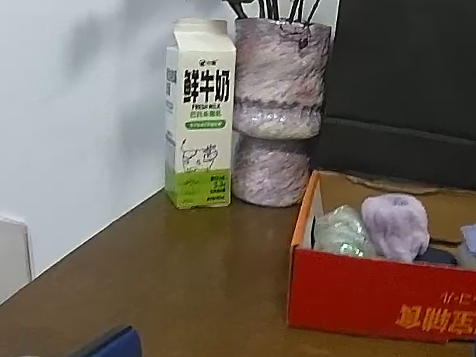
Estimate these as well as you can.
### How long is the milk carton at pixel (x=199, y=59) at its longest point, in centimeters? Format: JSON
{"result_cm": 23.5}

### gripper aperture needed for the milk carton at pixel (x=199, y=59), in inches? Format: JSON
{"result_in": 3.2}

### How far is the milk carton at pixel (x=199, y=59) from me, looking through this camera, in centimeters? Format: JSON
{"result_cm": 60.0}

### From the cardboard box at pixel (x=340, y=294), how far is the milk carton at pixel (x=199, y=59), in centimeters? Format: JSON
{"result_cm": 34.9}

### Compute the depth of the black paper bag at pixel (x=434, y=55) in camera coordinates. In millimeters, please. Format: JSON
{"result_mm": 601}

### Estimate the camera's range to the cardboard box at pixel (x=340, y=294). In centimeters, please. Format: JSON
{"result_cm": 39.8}

